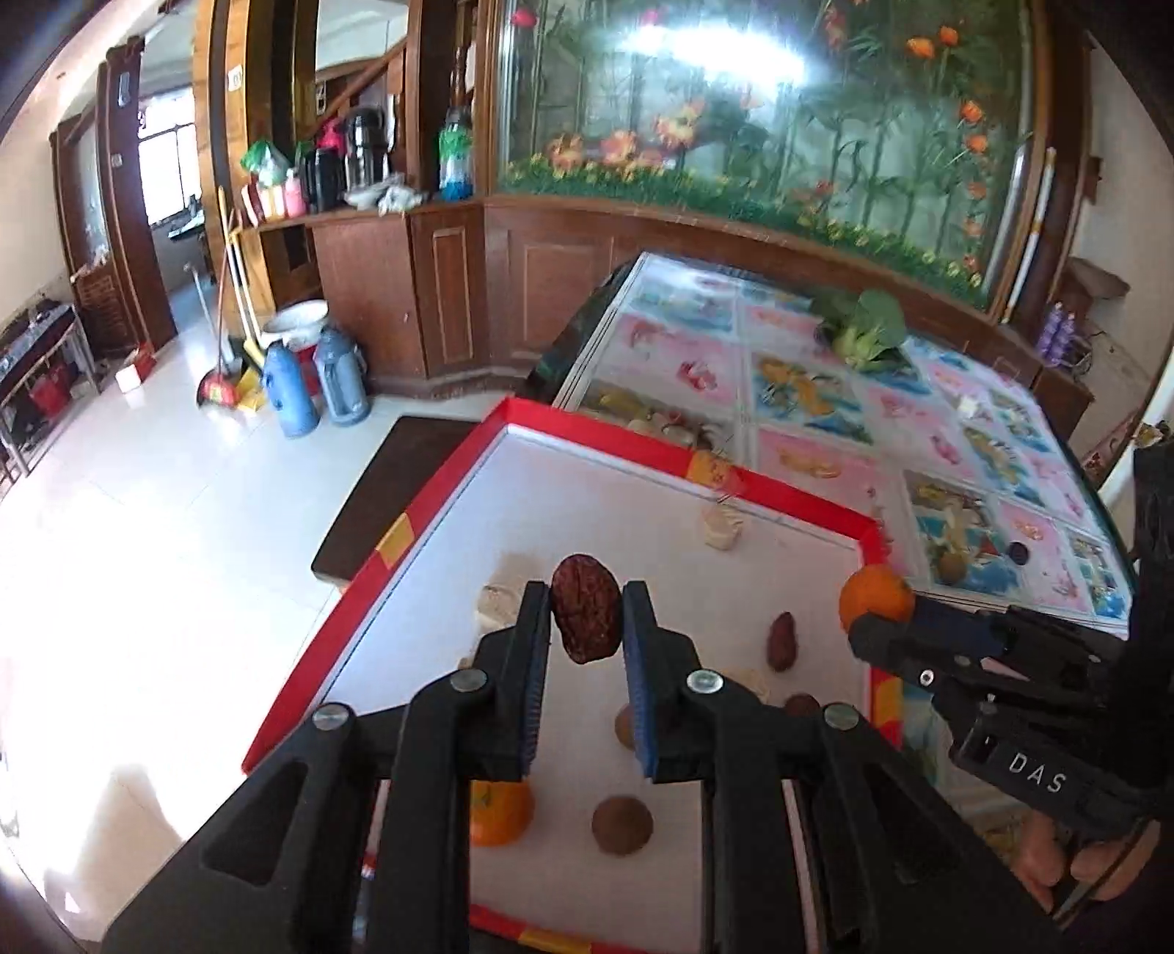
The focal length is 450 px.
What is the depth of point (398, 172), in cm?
117.1
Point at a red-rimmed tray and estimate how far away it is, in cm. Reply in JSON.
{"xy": [623, 445], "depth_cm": 27.9}
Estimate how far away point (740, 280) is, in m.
0.627
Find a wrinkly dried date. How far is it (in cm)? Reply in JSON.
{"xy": [584, 618], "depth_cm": 11.1}
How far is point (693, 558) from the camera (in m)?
0.244
